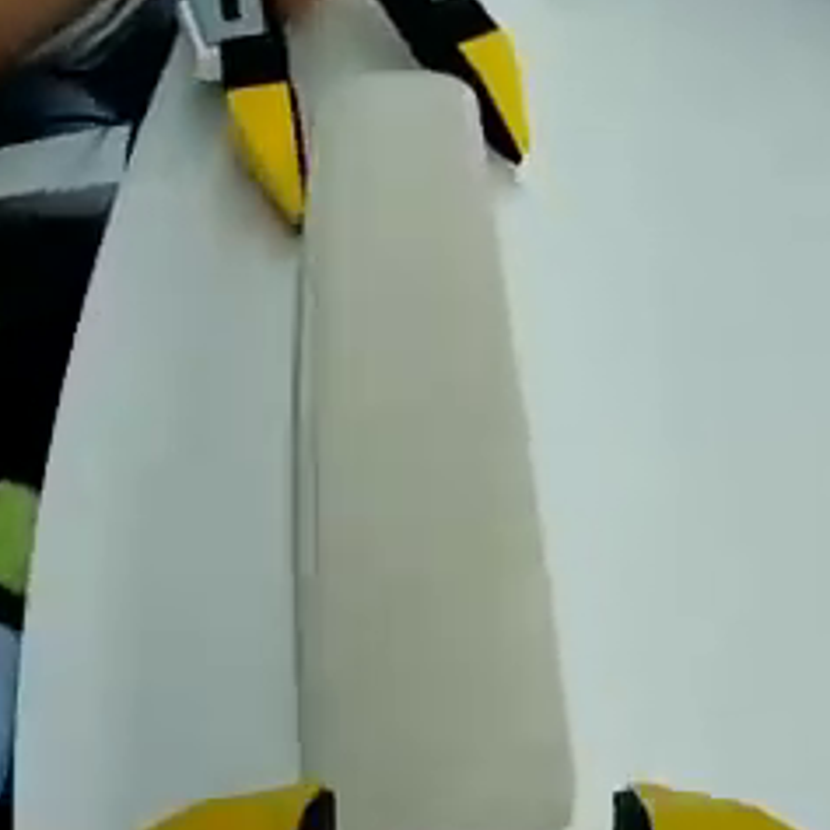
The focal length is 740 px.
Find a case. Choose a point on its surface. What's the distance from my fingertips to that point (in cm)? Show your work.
Where the fingertips would meet: at (539, 763), depth ~ 12.8 cm
Case: at (418, 464), depth ~ 17.3 cm
Forward = object depth - fingertip depth = 17.3 - 12.8 = 4.5 cm
Right of the fingertips ~ -2.5 cm
Down from the fingertips ~ -5.5 cm
Distance = sqrt(forward**2 + right**2 + down**2) = sqrt(4.5**2 + (-2.5)**2 + (-5.5)**2) = 7.5 cm
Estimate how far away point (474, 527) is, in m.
0.168
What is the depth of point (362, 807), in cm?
14.1
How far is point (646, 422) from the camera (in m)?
0.216
